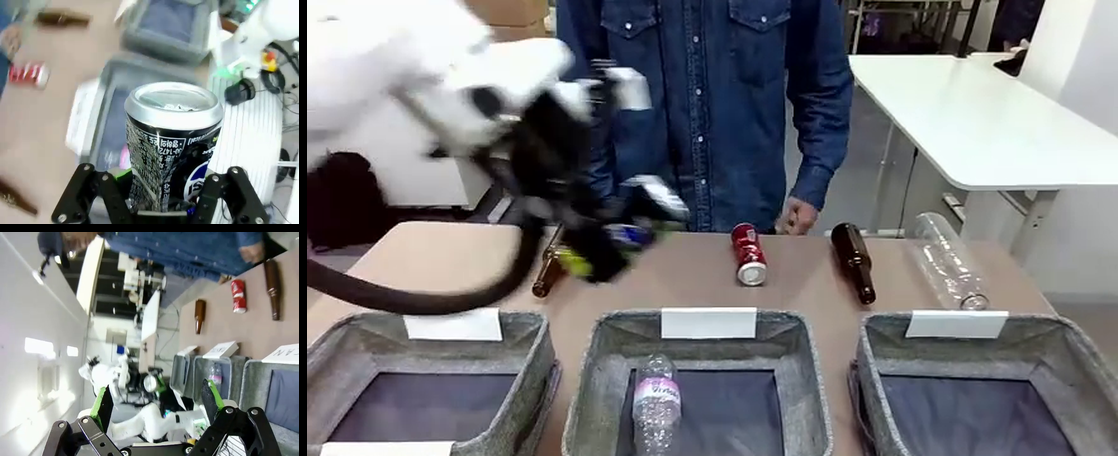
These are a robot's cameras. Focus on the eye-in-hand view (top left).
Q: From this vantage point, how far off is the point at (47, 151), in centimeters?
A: Around 37.7 centimeters.
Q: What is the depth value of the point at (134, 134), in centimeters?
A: Around 9.3 centimeters.
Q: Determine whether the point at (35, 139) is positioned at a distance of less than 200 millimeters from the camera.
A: No.
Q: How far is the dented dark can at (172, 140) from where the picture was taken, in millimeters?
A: Around 81 millimeters.
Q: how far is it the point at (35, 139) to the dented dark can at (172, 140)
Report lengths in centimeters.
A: Around 43.4 centimeters.
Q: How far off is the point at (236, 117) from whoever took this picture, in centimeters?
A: Around 60.0 centimeters.
